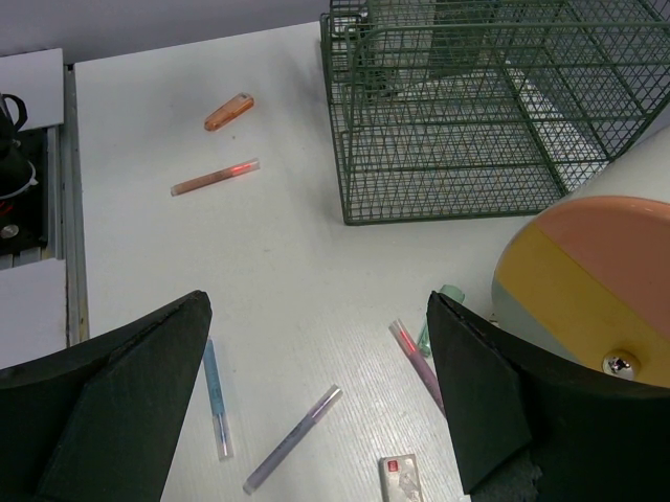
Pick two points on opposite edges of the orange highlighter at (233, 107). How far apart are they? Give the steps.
Actual size: about 8.7 cm
Edges: (204, 127), (251, 96)
Size in the image = sqrt((251 - 204)^2 + (127 - 96)^2) = 56 px
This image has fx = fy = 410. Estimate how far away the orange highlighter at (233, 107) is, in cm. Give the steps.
Distance = focal length * actual size / size in the image = 410 * 8.7 / 56 = 63.7 cm
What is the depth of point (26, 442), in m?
0.062
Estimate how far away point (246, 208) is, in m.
0.519
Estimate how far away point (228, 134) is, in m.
0.588
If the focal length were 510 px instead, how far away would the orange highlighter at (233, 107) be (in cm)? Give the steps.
Distance = focal length * actual size / size in the image = 510 * 8.7 / 56 = 79.2 cm
